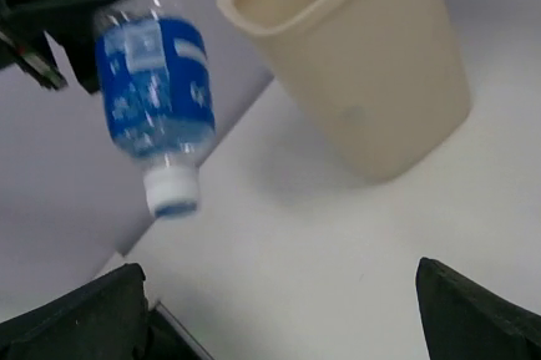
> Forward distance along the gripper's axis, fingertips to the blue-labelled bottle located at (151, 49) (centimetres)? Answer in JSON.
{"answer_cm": 16.5}
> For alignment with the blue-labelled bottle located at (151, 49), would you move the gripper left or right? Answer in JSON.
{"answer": "left"}
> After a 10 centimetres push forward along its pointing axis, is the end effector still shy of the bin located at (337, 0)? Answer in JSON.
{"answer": true}
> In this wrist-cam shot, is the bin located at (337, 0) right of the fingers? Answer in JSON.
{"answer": true}
